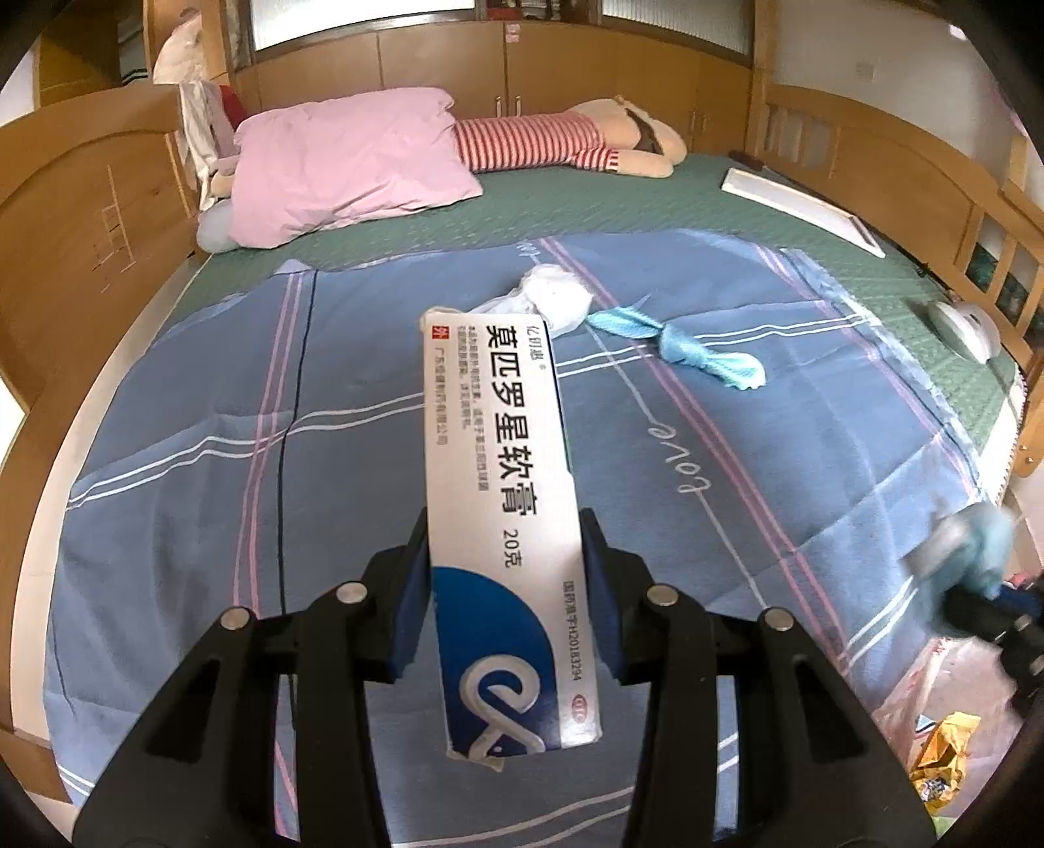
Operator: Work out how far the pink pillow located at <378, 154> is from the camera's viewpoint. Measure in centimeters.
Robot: 62 cm.
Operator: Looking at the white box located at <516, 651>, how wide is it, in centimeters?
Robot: 4 cm.
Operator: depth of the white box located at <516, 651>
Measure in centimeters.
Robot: 9 cm.
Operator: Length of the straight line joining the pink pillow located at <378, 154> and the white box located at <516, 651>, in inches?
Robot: 32 in.
